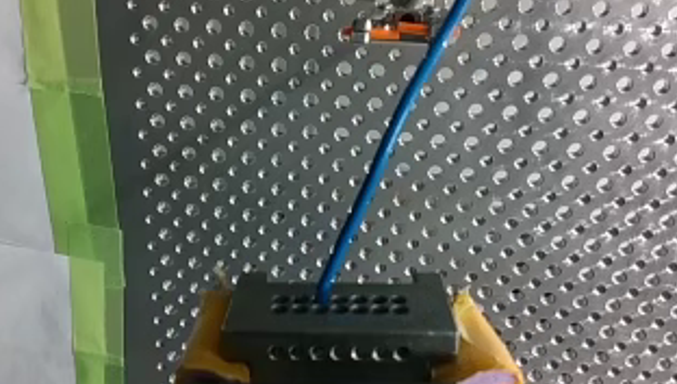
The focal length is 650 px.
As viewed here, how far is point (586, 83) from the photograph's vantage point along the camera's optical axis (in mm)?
381

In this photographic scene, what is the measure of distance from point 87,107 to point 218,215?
4.27 inches

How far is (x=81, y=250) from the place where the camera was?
46.4cm

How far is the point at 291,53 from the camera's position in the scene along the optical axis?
39.7cm

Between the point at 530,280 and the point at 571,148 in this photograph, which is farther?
the point at 530,280

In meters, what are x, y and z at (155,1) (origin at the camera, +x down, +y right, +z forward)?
(-0.114, -0.110, 0.397)

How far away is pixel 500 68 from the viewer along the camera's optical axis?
38.3cm

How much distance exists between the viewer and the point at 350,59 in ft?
1.288

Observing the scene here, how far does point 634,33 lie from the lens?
1.206 ft

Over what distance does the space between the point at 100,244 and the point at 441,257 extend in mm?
238

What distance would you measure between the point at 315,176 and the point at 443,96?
0.311ft

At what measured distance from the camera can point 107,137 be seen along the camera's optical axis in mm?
431

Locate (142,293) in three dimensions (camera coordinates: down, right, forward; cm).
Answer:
(7.4, -14.2, 46.9)

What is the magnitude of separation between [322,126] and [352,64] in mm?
43

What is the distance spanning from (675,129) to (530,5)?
111mm

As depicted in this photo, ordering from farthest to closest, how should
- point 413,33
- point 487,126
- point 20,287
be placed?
1. point 20,287
2. point 487,126
3. point 413,33

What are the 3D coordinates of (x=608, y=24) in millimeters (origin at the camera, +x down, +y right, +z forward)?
(-92, 149, 368)

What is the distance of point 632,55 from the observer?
1.218ft

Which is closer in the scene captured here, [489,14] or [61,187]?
[489,14]

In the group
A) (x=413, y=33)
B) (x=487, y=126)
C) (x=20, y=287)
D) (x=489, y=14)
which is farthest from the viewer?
(x=20, y=287)

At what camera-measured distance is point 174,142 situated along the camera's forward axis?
426mm

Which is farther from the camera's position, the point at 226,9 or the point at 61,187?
the point at 61,187

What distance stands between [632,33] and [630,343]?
0.200 m
